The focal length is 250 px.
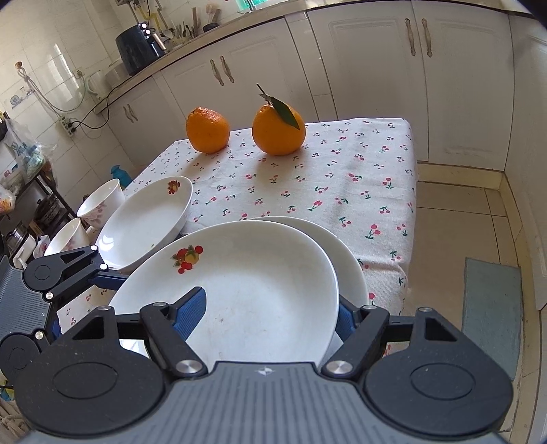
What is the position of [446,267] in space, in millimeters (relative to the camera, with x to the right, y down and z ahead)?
(598, 110, 681)

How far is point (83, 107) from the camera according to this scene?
137.3cm

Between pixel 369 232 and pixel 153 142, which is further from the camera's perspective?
pixel 153 142

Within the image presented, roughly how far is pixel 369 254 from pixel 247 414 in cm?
19.1

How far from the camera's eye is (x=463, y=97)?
1.981 feet

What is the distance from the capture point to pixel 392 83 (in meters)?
0.724

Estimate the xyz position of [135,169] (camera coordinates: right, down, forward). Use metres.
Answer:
(-1.052, -0.527, 1.841)

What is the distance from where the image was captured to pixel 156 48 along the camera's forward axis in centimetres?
107.5

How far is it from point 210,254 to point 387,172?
22.2cm

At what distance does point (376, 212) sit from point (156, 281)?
212 mm

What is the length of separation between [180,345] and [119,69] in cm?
190.5

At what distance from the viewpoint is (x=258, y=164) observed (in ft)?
1.241

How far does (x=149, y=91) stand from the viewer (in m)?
1.212

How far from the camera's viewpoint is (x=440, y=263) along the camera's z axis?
0.702 metres

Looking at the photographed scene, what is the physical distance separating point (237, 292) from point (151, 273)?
7.4 centimetres

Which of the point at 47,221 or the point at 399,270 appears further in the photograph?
the point at 47,221

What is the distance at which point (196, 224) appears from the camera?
12.62 inches

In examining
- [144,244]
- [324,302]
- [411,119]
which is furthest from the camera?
[411,119]

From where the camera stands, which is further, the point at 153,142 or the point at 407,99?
the point at 153,142

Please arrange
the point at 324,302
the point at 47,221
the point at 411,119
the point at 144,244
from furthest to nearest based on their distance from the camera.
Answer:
the point at 47,221, the point at 411,119, the point at 144,244, the point at 324,302

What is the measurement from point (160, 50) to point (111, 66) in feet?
1.636

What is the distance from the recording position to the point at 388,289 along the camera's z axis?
0.585 feet

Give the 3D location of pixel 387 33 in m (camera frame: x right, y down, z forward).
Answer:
(0.415, -0.680, 0.585)
